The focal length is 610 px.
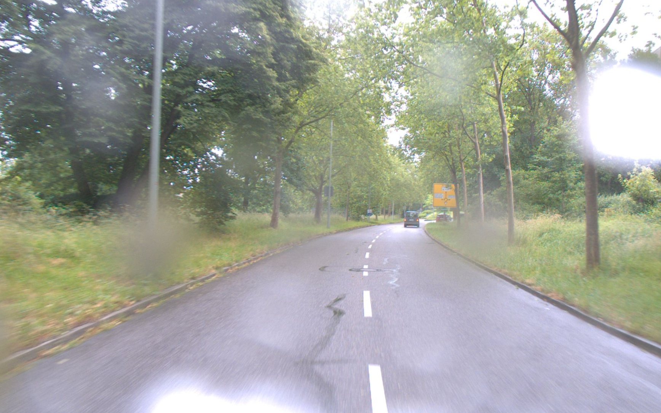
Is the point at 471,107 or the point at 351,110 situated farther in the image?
the point at 351,110

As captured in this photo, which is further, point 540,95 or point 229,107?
point 540,95

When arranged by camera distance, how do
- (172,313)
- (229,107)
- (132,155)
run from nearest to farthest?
(172,313) → (229,107) → (132,155)

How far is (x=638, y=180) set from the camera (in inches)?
1295

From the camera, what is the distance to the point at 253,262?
1740 cm

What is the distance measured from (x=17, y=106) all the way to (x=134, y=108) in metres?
3.71

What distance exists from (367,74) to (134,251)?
23.2 meters

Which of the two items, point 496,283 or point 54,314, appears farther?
point 496,283

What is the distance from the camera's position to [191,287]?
1185 cm

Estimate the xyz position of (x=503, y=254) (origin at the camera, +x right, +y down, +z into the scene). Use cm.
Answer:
(542, 142, 1918)

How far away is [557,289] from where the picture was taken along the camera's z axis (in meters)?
12.0

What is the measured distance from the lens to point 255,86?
22269mm

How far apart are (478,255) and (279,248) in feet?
24.6

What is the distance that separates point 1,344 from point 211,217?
21728mm

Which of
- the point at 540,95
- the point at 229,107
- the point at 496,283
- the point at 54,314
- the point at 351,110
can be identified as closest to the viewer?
the point at 54,314

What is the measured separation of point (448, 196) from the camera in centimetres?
6865

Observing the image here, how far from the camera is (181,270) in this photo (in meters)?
12.8

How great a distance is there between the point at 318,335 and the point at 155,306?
11.4ft

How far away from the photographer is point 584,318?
978 centimetres

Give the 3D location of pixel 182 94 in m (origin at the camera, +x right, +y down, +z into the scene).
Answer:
(-5.28, -3.81, 22.12)

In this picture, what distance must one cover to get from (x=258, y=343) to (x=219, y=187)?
2052 cm

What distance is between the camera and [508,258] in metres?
17.9

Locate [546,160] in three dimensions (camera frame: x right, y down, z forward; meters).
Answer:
(13.04, -2.68, 36.95)
